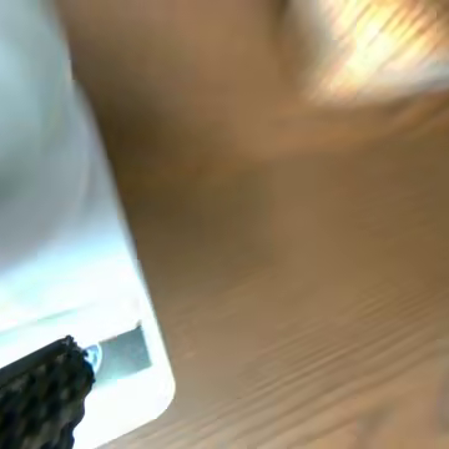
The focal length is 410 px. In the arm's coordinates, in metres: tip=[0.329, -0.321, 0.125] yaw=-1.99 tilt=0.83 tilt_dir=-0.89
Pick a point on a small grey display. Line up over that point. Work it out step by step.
Small grey display: at (115, 356)
Spot straight below the gripper: (171, 349)
Gap right in the image: about -0.026 m
Gap up in the image: about -0.003 m
Image right, in the arm's axes = (cos(yaw), sin(yaw)) = (cos(-1.99), sin(-1.99)) = (-0.407, -0.913)
Image up, in the arm's axes = (-sin(yaw), cos(yaw)) = (0.913, -0.407)
Move = gap right * image right + gap up * image up = -0.026 * (-0.407, -0.913) + (-0.003) * (0.913, -0.407) = (0.008, 0.025) m
New position = tip + move = (0.329, -0.321) + (0.008, 0.025) = (0.337, -0.296) m
Distance to move = sqrt(0.008^2 + 0.025^2) = 0.026 m
Lined up already (within 0.02 m)? 0.026 >= 0.02, so no
